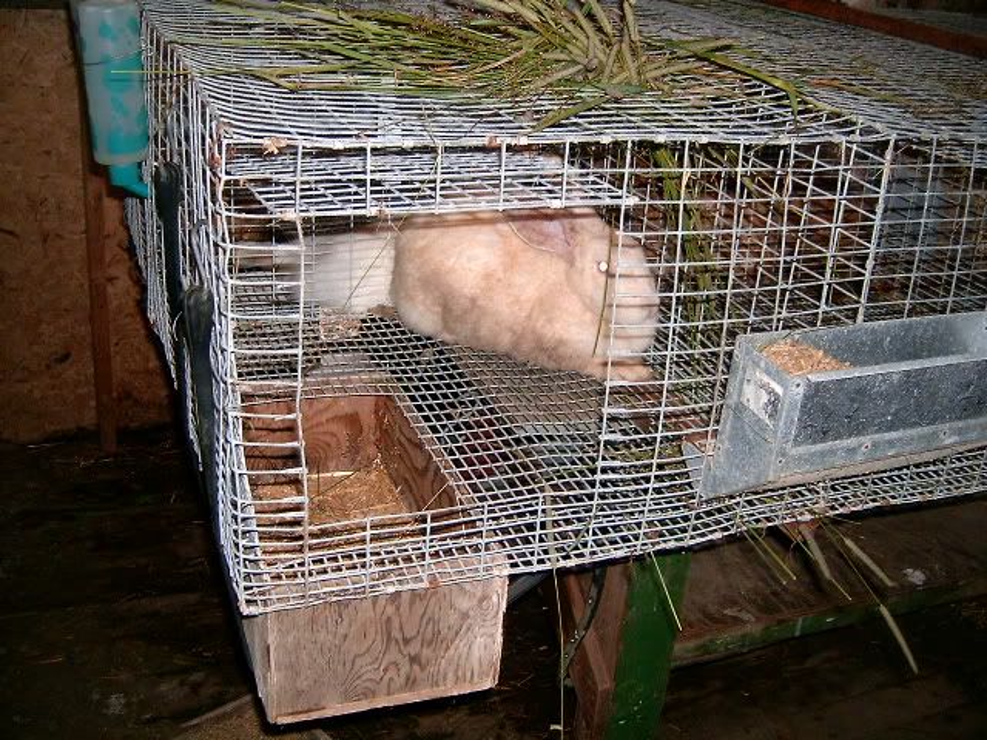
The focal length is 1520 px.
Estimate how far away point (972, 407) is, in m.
1.58
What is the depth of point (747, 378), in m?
1.56
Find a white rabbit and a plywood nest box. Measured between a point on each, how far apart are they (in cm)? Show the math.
White rabbit: pixel (529, 289), depth ≈ 204.1 cm
Plywood nest box: pixel (372, 625), depth ≈ 160.9 cm
Offset across the image ≈ 41.7 cm
Depth offset = 204.1 − 160.9 = 43.2 cm
Distance = √(offset across the image² + depth offset²) = √(41.7² + 43.2²) = 60.0 cm
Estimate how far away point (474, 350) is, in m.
2.13
